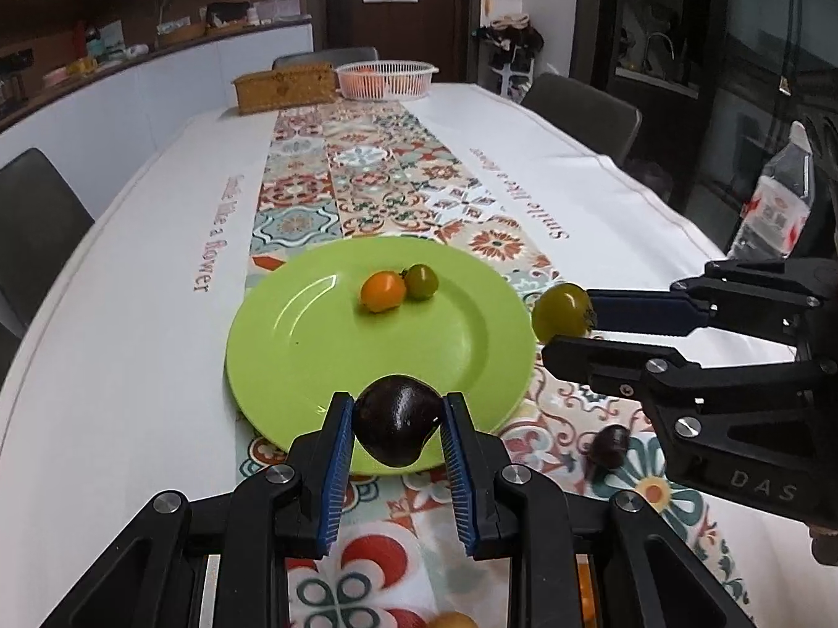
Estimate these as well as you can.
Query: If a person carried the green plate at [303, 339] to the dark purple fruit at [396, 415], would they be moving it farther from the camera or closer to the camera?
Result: closer
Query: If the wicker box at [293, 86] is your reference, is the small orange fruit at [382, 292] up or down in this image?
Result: down
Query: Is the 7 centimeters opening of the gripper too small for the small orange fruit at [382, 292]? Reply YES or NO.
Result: NO
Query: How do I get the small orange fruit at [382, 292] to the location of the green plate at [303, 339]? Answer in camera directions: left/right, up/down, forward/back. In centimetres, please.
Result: left: 5.8, down: 3.5, back: 0.8
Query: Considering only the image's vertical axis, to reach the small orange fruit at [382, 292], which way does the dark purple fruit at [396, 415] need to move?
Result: up
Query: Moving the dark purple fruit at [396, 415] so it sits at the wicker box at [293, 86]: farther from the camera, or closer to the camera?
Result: farther
